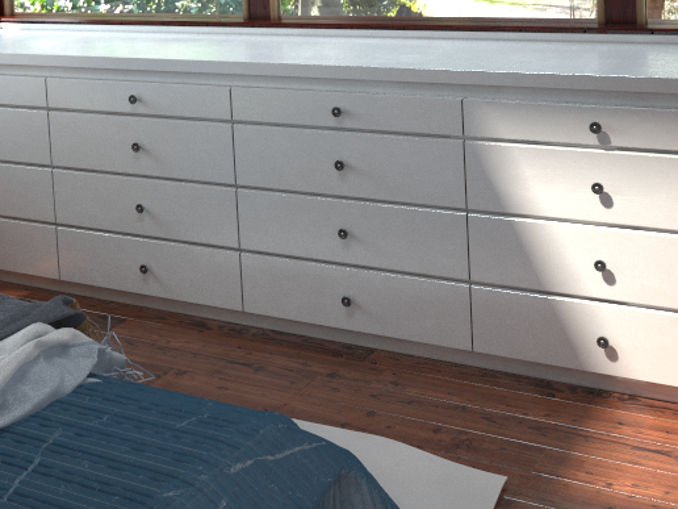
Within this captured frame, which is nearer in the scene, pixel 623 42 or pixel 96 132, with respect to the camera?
pixel 623 42

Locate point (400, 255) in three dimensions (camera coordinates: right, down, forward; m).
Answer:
(0.18, 0.00, 3.54)

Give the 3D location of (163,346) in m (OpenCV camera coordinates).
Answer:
(-0.56, 0.29, 3.77)

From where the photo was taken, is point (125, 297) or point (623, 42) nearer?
point (623, 42)

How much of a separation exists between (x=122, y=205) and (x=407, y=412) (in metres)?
1.27

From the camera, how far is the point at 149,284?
13.2 ft

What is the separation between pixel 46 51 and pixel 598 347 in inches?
82.2

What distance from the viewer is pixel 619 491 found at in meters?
2.91

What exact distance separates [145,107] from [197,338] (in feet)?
2.51

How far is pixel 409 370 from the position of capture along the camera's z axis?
11.7 feet

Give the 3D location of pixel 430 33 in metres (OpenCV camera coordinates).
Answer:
(0.32, -0.74, 3.91)

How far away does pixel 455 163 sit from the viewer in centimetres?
336

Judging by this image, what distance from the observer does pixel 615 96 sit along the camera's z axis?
10.2ft

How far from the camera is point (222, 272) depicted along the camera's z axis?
3.86 metres

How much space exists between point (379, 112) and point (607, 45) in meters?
0.76

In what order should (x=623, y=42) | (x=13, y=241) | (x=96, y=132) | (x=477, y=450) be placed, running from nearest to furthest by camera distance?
1. (x=477, y=450)
2. (x=623, y=42)
3. (x=96, y=132)
4. (x=13, y=241)

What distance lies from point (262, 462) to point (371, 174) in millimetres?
1231

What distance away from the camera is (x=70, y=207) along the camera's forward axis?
13.4ft

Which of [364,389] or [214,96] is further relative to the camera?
[214,96]

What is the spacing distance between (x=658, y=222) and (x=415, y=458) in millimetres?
875

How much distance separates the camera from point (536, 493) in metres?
2.90

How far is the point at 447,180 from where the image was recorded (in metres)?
3.39

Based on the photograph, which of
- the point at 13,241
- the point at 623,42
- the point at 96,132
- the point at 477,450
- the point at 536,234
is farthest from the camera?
the point at 13,241
